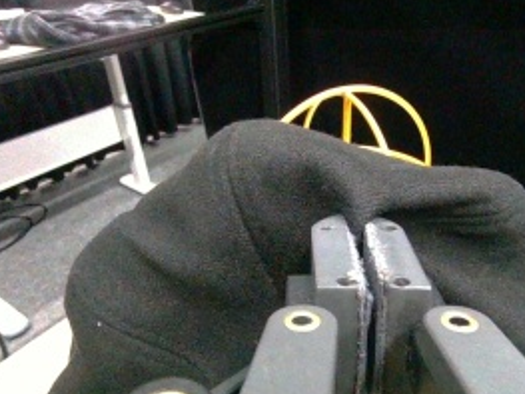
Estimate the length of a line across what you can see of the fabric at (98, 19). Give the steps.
Actual size ≈ 35.9 cm
Endpoints: (7, 33), (153, 12)
Apparent size = √((153 - 7)² + (33 - 12)²) = 148 px
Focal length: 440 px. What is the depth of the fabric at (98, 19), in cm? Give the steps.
Distance = focal length · actual size / apparent size = 440 · 35.9 / 148 = 106.7 cm
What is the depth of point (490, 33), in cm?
119.2
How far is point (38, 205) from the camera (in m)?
1.815
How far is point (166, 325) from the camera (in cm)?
11.8
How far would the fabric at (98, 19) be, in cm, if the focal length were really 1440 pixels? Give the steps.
Distance = focal length · actual size / apparent size = 1440 · 35.9 / 148 = 349.3 cm
